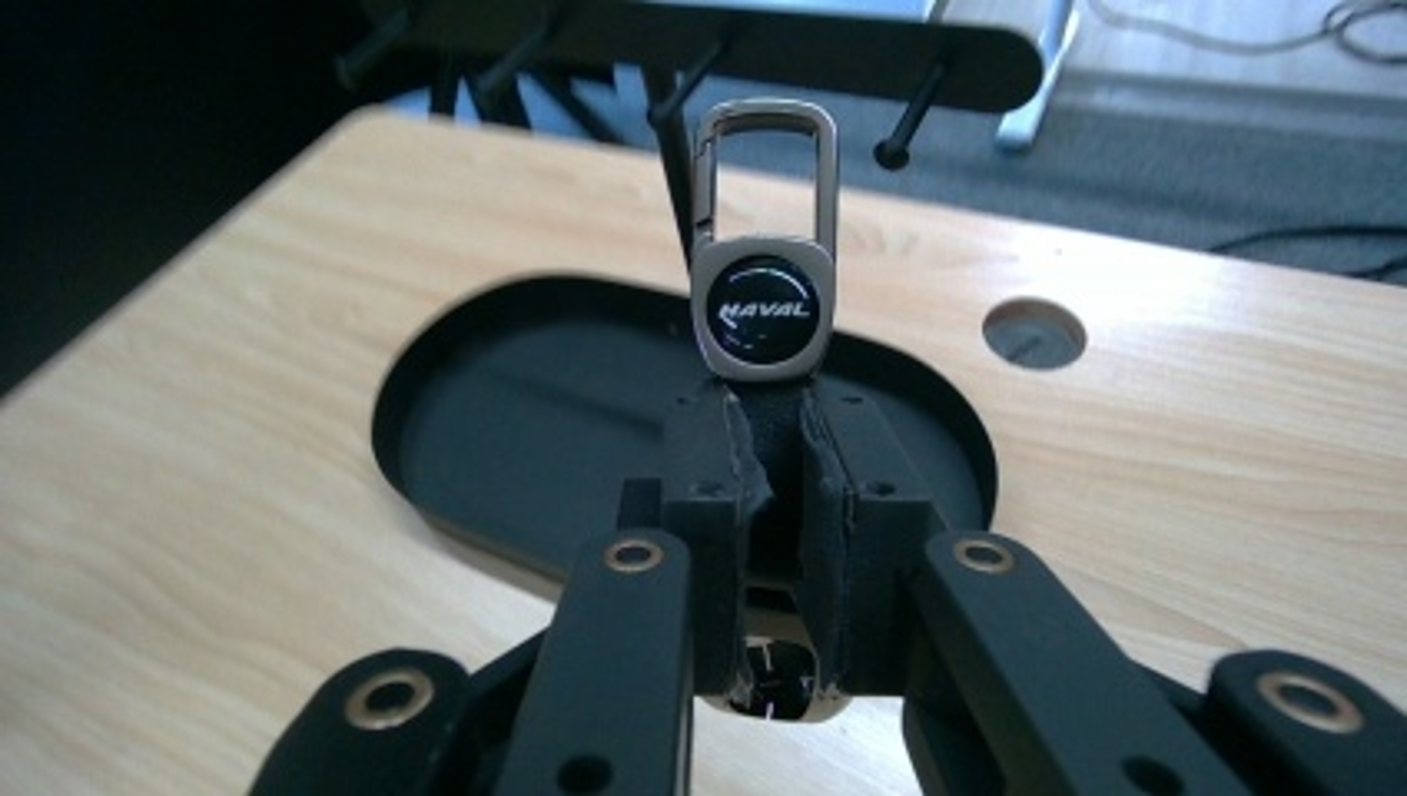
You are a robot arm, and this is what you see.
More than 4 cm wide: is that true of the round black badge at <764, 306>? no
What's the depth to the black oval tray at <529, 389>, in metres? ~0.388 m
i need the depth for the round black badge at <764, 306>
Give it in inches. ~4.2 in
